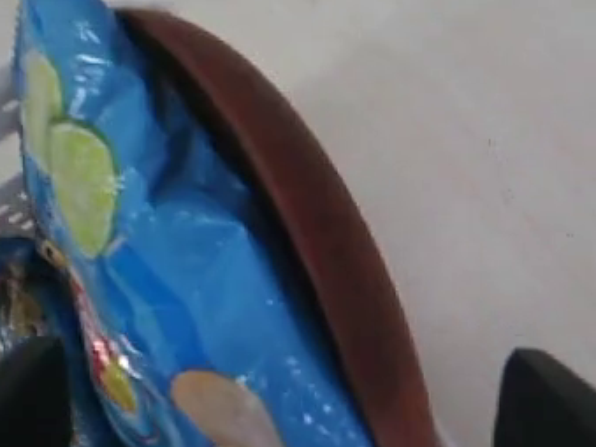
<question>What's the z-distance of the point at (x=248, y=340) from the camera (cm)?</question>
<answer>It's 14.8 cm away.</answer>
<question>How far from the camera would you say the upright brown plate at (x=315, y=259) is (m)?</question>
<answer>About 0.138 m from the camera.</answer>
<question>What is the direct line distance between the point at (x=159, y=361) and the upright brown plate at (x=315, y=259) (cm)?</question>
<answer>4.3 cm or so.</answer>
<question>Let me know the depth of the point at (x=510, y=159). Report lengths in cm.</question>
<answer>Around 27.2 cm.</answer>
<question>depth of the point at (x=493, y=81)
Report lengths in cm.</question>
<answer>I'd estimate 28.0 cm.</answer>
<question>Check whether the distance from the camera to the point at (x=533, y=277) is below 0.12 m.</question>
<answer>no</answer>
